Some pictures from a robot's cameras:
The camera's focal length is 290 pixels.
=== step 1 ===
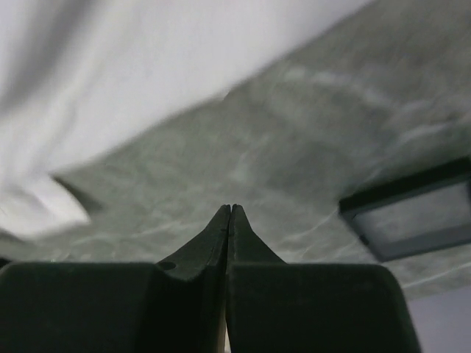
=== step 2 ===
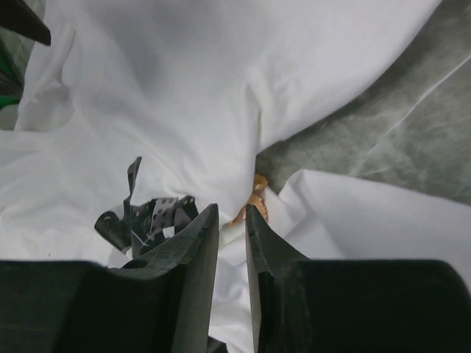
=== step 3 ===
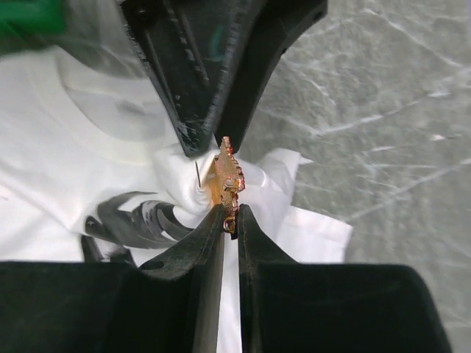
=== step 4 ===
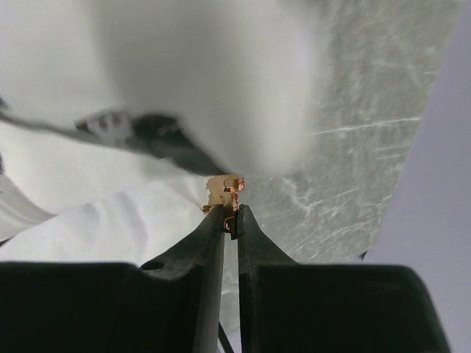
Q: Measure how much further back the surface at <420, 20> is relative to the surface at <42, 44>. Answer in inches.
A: 5.7 inches
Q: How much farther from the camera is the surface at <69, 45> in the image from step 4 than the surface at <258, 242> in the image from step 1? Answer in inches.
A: 2.7 inches
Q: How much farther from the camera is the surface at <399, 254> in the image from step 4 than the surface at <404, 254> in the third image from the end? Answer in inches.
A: 15.5 inches
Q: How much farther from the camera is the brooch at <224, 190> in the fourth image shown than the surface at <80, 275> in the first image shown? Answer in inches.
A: 4.2 inches
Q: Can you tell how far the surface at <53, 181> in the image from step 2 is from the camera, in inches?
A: 12.2 inches
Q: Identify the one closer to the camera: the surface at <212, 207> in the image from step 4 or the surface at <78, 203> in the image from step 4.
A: the surface at <212, 207> in the image from step 4
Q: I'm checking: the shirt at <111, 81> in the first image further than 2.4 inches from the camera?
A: yes
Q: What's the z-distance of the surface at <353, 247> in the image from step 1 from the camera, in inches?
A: 8.3 inches
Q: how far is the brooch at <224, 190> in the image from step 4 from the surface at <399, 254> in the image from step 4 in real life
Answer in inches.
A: 21.6 inches
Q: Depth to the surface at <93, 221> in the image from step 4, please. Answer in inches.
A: 9.3 inches
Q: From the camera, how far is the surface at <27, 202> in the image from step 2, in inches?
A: 13.3 inches
